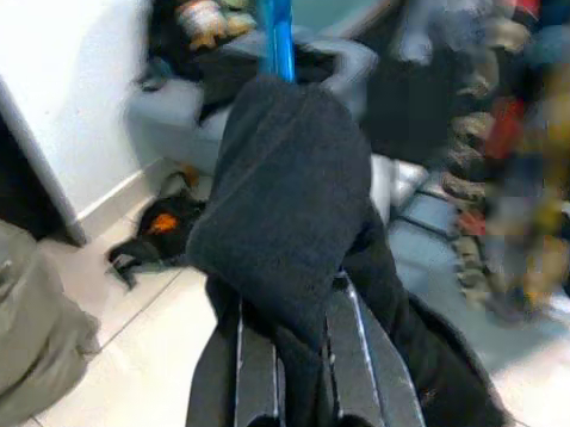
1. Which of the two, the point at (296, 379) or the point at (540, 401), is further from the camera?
The point at (540, 401)
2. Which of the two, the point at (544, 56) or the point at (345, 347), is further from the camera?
The point at (544, 56)
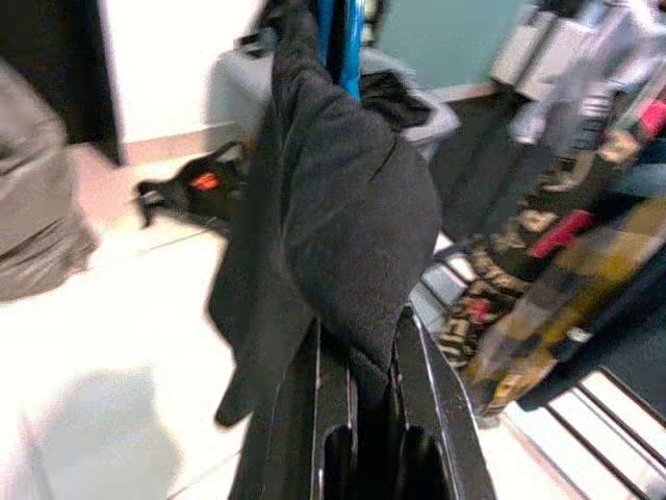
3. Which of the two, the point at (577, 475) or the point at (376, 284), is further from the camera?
The point at (577, 475)
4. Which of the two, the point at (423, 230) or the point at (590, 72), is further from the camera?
The point at (590, 72)
